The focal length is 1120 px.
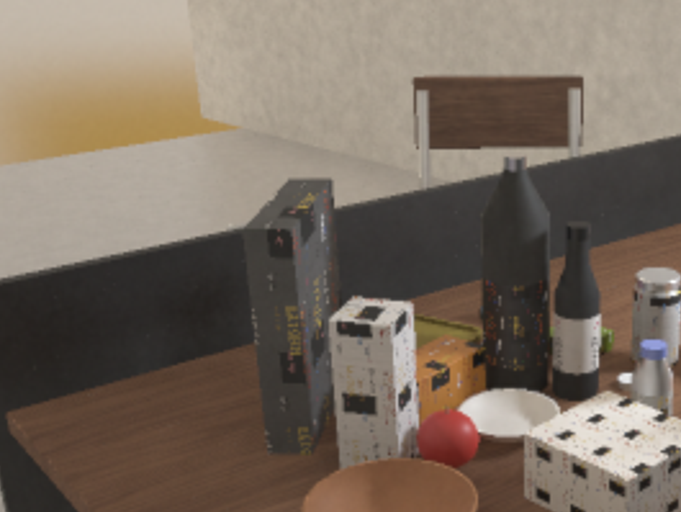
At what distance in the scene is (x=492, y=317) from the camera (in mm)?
1431

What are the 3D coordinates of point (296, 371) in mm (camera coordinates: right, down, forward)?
(-50, 132, 1313)

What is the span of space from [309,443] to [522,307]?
1.030 feet

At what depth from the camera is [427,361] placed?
4.582ft

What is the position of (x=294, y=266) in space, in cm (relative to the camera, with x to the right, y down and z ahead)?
(-4.9, 1.2, 126.9)

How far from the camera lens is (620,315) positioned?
168.2cm

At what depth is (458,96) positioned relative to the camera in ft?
9.244

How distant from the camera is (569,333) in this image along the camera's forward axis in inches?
54.95

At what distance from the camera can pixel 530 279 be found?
4.585ft

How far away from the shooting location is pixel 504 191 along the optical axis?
1.385 metres

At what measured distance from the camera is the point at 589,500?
1.132 metres

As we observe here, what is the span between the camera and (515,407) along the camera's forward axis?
1402 millimetres

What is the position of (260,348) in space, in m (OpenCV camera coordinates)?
(-0.089, 0.105, 1.312)
